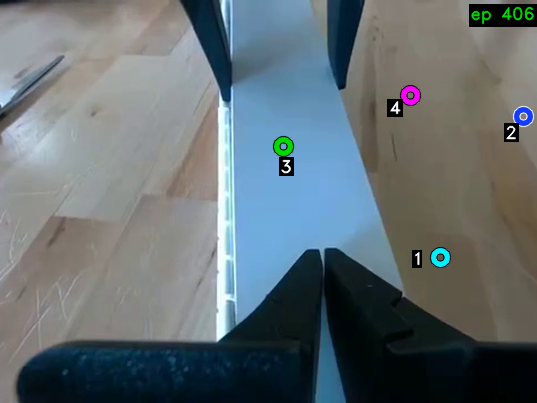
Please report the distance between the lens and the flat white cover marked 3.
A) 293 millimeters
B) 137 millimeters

B

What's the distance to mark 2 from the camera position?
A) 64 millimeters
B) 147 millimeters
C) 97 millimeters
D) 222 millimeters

D

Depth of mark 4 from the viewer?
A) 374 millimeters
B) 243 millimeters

B

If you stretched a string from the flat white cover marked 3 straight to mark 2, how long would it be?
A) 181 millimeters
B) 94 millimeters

A

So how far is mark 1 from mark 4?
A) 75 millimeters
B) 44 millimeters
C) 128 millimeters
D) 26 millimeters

C

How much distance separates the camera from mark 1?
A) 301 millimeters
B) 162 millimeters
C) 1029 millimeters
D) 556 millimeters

B

